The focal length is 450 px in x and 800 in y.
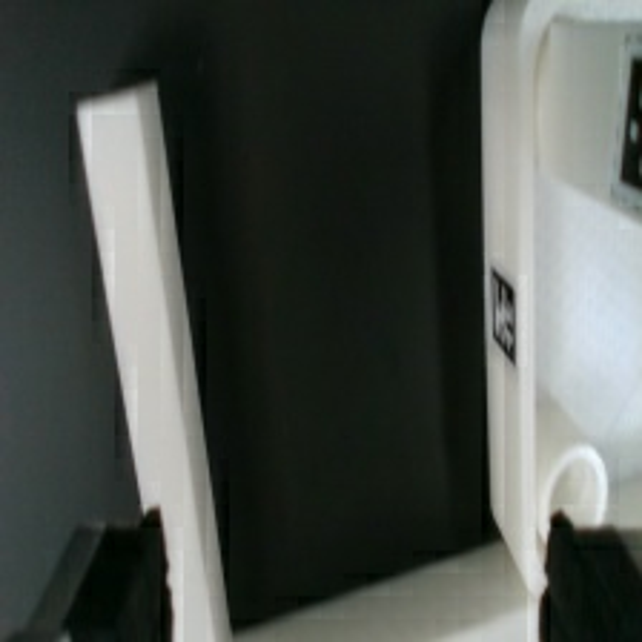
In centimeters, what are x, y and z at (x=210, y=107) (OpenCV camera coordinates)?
(-4.8, -4.9, 18.8)

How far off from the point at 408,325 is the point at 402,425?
3.0cm

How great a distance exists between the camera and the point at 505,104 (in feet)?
0.62

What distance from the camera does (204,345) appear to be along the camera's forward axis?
0.21 m

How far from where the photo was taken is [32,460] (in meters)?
0.21

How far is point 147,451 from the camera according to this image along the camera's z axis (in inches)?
7.55

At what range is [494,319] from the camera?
21.2cm

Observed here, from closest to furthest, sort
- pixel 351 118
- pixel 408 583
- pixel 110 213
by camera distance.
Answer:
pixel 110 213 < pixel 351 118 < pixel 408 583

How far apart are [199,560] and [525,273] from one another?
0.16m

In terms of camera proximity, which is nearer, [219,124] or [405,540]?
[219,124]

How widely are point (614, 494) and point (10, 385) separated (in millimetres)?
292

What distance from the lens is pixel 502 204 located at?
0.647 feet

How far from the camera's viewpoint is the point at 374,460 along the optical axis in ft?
0.75

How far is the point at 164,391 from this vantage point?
0.19m

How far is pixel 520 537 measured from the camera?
8.45 inches

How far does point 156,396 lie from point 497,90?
0.16 meters

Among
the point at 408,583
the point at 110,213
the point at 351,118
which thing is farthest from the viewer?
the point at 408,583

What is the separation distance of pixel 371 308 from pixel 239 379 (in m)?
0.07

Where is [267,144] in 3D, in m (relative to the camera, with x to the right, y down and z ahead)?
(-0.025, -0.041, 0.193)

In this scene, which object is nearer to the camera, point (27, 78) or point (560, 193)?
point (27, 78)

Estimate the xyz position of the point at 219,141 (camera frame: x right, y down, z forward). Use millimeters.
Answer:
(-45, -41, 191)

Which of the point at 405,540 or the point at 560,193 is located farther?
the point at 405,540
